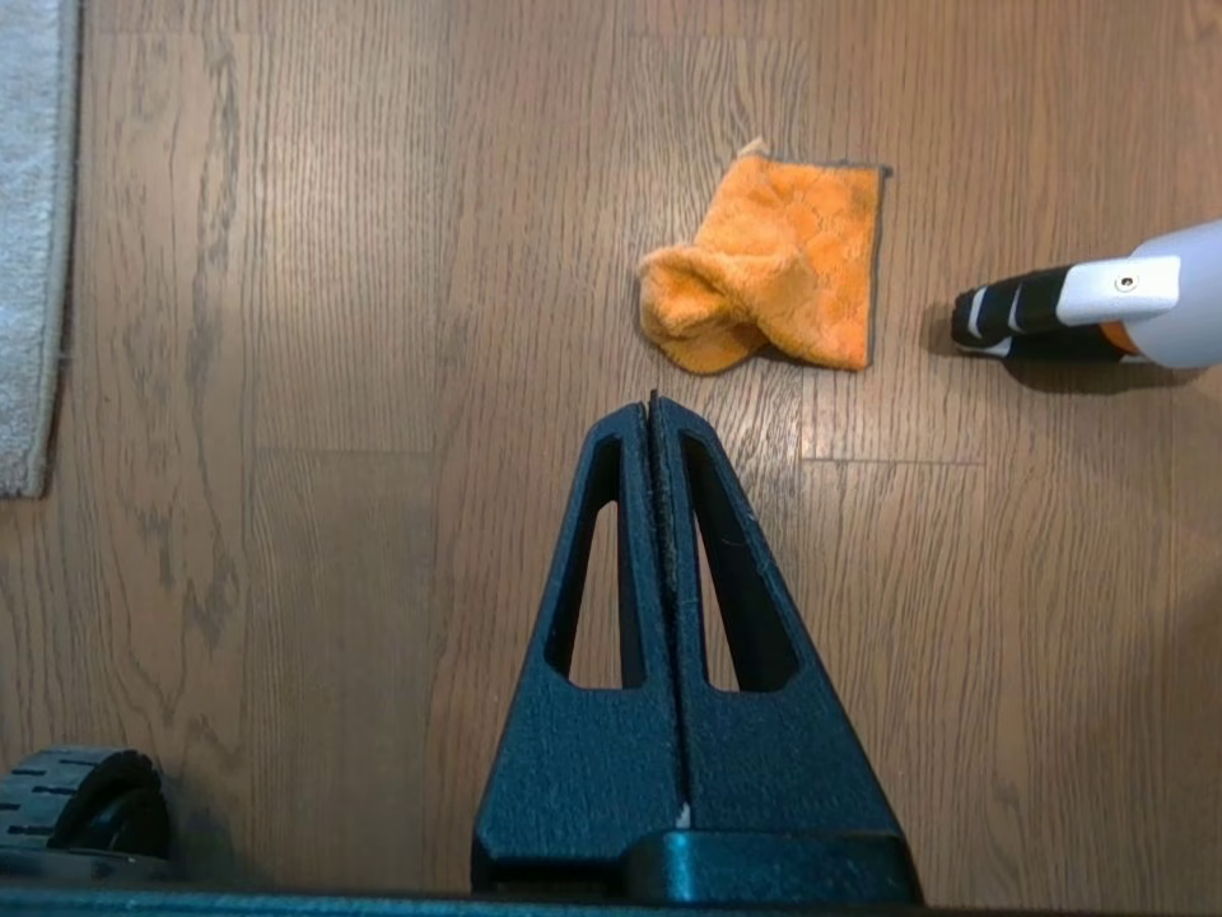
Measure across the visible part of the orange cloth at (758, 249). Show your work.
True size: about 13.3 cm
Endpoints: (752, 353), (765, 156)
Apparent size = sqrt((765 - 752)^2 + (353 - 156)^2) = 197 px
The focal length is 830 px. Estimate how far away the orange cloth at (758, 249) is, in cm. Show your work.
Distance = focal length * true size / apparent size = 830 * 13.3 / 197 = 56.0 cm
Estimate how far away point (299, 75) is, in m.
0.589
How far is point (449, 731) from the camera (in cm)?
56.6
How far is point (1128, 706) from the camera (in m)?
0.556
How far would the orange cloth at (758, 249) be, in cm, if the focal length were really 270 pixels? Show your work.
Distance = focal length * true size / apparent size = 270 * 13.3 / 197 = 18.2 cm
